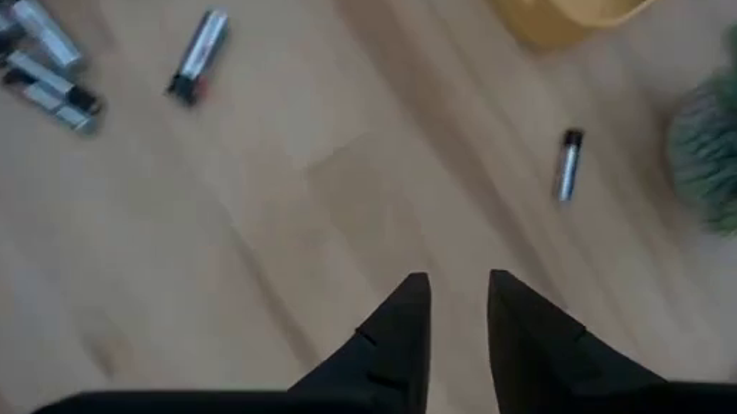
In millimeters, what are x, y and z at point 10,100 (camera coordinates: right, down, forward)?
(-178, -53, 245)

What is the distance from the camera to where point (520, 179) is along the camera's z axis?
10.55 inches

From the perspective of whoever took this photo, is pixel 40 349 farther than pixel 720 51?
No

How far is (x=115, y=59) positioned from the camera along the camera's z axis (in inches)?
9.85

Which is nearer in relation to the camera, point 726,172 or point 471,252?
point 726,172

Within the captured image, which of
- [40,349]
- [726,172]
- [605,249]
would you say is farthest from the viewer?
[605,249]

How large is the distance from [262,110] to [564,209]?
18.3 centimetres

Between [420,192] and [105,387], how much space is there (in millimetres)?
191

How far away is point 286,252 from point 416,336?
7.47 inches

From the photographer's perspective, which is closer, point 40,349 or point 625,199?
point 40,349

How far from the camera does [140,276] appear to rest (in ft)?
0.811

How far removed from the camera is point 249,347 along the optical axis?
25.1 cm

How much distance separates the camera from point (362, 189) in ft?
0.851

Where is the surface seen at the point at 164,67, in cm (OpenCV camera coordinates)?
(-10.7, -7.3, 25.2)

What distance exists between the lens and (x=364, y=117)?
261 millimetres

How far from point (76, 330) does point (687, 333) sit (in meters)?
0.349

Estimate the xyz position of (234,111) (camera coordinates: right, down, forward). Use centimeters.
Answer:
(-7.1, -5.1, 25.5)

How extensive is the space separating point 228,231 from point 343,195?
6.4 centimetres

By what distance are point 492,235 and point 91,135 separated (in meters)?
0.221

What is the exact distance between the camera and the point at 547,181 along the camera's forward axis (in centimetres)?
27.0

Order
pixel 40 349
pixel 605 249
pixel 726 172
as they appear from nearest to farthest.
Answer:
pixel 726 172 < pixel 40 349 < pixel 605 249

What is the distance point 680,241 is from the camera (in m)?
0.276

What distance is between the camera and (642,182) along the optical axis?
275 millimetres
